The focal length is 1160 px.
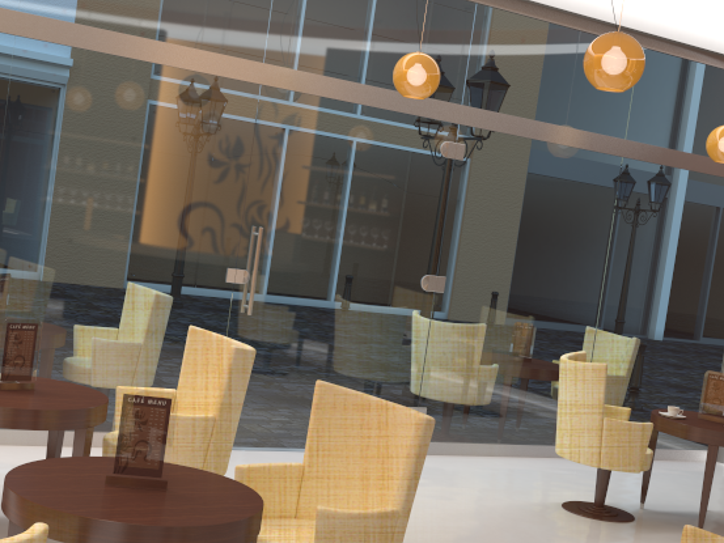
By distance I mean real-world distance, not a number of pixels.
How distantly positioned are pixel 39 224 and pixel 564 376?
3.47m

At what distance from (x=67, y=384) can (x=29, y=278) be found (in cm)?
159

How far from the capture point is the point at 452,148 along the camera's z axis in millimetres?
8621

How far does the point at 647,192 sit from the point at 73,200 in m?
4.81

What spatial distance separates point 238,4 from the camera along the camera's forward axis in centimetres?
765

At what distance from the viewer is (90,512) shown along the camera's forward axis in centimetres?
357

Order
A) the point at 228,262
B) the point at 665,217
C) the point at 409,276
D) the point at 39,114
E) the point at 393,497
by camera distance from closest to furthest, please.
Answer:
the point at 393,497 < the point at 39,114 < the point at 228,262 < the point at 409,276 < the point at 665,217

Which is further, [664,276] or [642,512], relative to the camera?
[664,276]

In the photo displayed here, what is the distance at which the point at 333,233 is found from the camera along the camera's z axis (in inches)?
323

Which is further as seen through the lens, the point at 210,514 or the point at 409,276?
the point at 409,276

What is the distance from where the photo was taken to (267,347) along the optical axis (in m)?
8.03

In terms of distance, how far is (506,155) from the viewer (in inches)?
350

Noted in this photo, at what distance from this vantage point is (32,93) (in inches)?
277

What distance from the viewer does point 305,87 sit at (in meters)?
7.95

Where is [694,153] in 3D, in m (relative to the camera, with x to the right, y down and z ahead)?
(2.82, -1.00, 9.87)

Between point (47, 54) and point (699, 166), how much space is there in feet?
18.3

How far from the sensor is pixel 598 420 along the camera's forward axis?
24.0 ft

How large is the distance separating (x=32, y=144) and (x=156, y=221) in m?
0.93

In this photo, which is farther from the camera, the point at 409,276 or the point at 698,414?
the point at 409,276

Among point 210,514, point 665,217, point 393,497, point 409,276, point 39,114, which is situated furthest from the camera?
point 665,217

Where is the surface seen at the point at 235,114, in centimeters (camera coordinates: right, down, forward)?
(-84, -104, 772)

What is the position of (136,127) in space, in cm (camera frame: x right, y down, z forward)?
(-144, -92, 740)

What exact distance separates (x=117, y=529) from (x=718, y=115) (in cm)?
777
